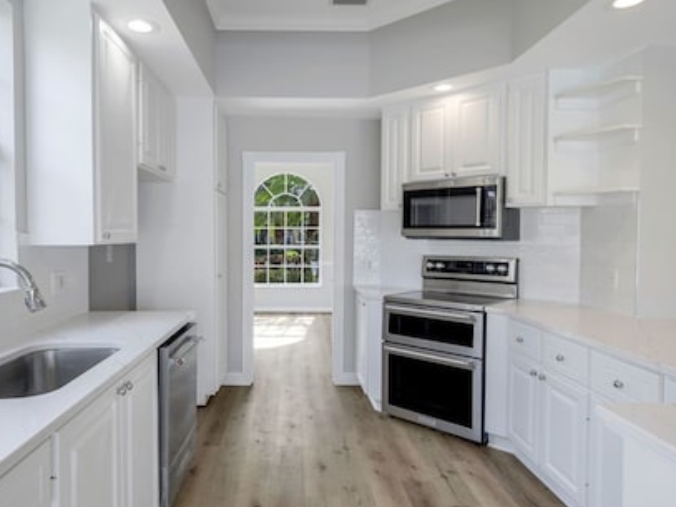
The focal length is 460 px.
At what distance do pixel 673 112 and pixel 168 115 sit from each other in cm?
298

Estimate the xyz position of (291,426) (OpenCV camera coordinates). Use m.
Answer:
(-0.34, 1.20, 3.20)

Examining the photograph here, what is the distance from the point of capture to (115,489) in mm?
1535

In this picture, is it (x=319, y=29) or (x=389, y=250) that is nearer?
(x=319, y=29)

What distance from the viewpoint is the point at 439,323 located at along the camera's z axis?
3.15m

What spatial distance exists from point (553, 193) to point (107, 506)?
278 centimetres

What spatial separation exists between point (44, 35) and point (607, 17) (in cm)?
251

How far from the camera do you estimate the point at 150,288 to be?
3.26 metres

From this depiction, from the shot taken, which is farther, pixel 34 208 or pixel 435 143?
pixel 435 143

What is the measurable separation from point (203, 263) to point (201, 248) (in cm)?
11

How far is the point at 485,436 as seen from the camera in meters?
3.01

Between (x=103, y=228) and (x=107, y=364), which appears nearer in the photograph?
(x=107, y=364)

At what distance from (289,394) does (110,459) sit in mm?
2405

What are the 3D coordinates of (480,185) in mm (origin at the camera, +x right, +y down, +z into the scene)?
(925, -451, 3126)

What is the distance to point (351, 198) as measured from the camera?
13.2 feet

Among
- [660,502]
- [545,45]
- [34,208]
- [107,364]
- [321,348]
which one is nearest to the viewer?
[660,502]

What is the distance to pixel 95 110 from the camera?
1902 mm

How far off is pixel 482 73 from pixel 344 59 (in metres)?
1.01

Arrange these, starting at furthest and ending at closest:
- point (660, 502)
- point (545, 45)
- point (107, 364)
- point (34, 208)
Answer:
point (545, 45) → point (34, 208) → point (107, 364) → point (660, 502)

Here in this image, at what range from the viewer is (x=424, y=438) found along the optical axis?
312cm

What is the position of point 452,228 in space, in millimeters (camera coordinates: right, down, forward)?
(775, -175, 3261)

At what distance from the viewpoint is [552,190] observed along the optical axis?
2917mm

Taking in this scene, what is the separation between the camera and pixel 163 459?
6.79 feet
